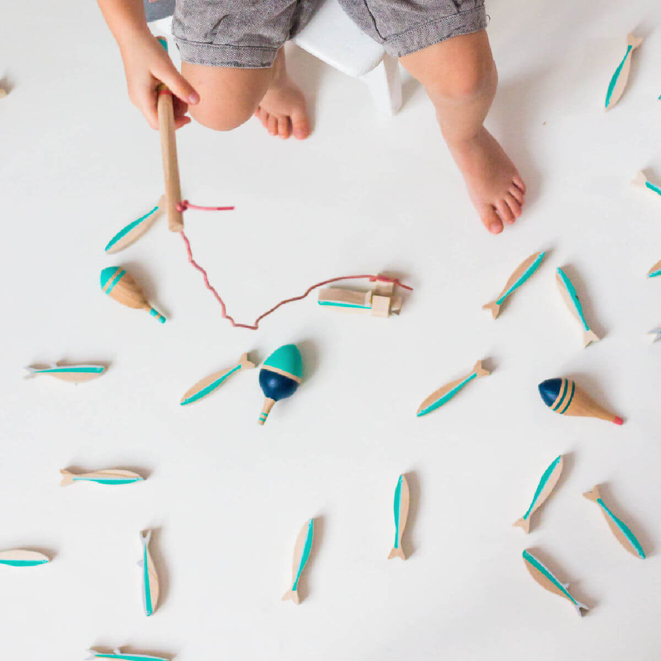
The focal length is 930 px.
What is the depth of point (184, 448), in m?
1.126
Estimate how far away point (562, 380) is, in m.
1.064
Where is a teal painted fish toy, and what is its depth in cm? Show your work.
Pixel: (300, 559)
Endpoints: (290, 600), (310, 519)
Span in the image = √((310 - 290)² + (600 - 519)²) = 83 px
Physical span ≈ 9.8 cm
Distance = focal length × physical span / span in the image = 930 × 9.8 / 83 = 109.8 cm
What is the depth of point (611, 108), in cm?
112.7
